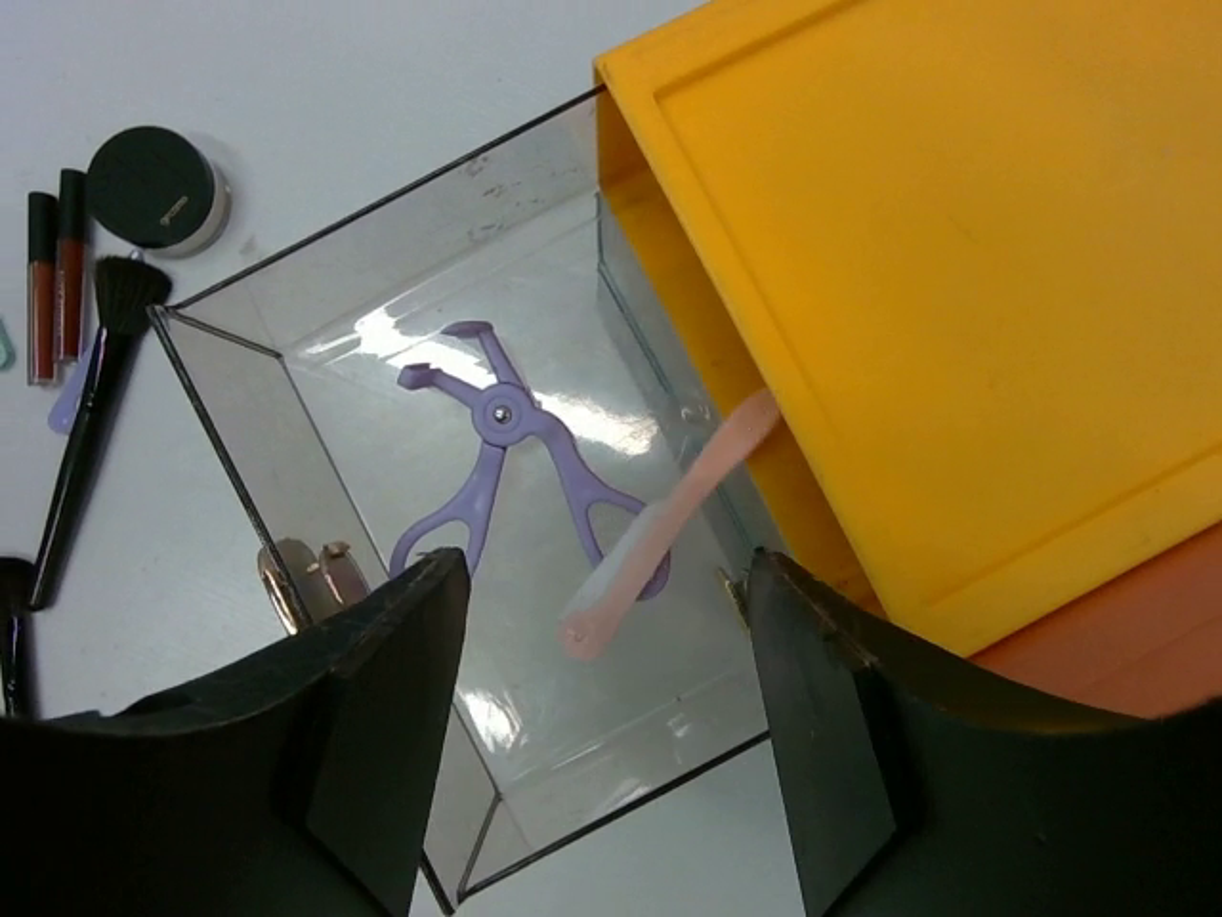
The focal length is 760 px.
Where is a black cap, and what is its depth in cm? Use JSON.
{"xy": [44, 214], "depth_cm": 39.6}
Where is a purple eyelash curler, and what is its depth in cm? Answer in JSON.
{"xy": [506, 415], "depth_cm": 22.2}
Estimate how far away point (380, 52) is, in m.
0.41
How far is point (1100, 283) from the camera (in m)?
0.17
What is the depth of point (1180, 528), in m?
0.17
